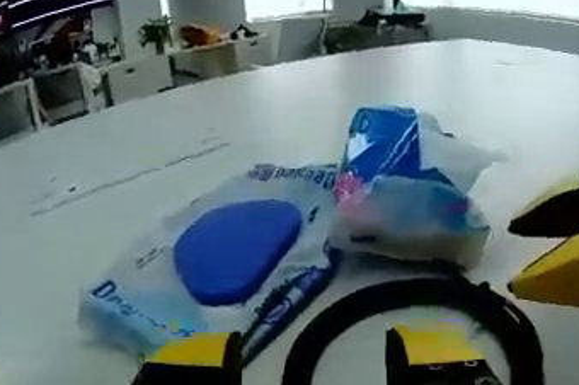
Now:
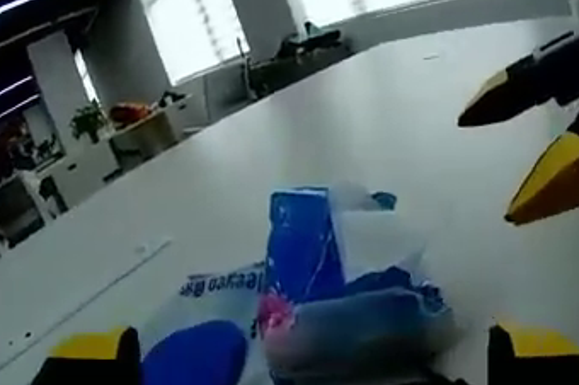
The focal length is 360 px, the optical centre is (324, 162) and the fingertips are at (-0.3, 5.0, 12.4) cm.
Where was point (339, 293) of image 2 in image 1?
[415, 175]
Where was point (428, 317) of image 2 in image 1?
[471, 227]
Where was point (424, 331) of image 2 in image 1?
[467, 237]
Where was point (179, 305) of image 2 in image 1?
[242, 185]
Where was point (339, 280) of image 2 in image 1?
[416, 166]
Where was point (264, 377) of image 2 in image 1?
[316, 250]
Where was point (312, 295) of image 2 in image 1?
[393, 178]
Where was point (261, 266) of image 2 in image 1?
[331, 166]
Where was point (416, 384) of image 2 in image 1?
[446, 281]
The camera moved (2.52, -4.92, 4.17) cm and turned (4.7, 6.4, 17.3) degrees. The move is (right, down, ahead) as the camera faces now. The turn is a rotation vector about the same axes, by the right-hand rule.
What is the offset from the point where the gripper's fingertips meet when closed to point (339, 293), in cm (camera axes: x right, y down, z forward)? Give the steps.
Same point in image 1: (415, 175)
Lens distortion: small
With the camera's turn undone = (415, 175) rotated by (-4.7, -6.4, -17.3) degrees = (378, 182)
Disparity in y = 182 - 293 = -111 px
Pixels from centre = 182 - 162 = 20 px
Depth = (focal length * move down - pixels from centre * move ahead) / disparity = (360 * (-4.92) - 20 * 4.17) / (-111) = (-1771.2 - 83.4) / (-111) = -1854.6 / (-111) = 16.7 cm
Right of the camera ≈ 0.8 cm
Down from the camera ≈ 6.4 cm
From the fingertips = (right, down, depth) - fingertips = (0.8, 6.4, 16.7) - (-0.3, 5.0, 12.4) = (1.1, 1.4, 4.3) cm
Between the fingers? no
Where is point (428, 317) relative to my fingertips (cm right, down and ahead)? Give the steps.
Same point in image 1: (471, 227)
Lens distortion: too large to triangulate
Depth by eye ≈ 17.4 cm
Right of the camera ≈ 5.6 cm
Down from the camera ≈ 8.3 cm
From the fingertips = (right, down, depth) - fingertips = (5.6, 8.3, 17.4) - (-0.3, 5.0, 12.4) = (5.9, 3.3, 5.0) cm
Between the fingers? no
